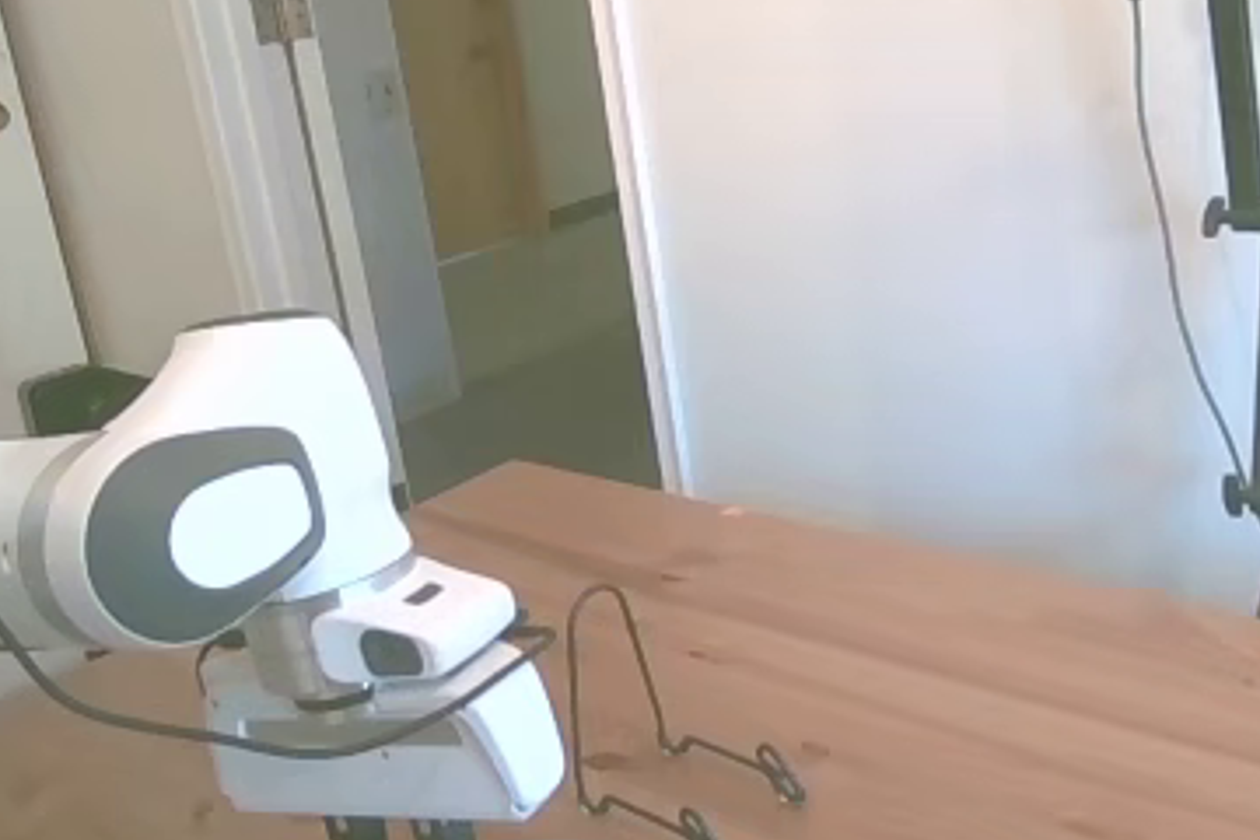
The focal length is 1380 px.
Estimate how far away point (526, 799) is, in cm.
63.5
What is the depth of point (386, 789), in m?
0.67
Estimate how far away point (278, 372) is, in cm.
62.5
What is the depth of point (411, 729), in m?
0.66
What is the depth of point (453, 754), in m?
0.65
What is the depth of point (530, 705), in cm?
64.9
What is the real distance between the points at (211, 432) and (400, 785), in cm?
20.3
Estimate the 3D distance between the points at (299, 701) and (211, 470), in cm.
15.8
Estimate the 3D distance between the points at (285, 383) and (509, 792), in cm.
21.3
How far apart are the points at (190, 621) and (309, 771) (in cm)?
16.5
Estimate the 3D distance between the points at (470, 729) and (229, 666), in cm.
16.5
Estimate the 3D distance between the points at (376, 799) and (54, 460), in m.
0.23
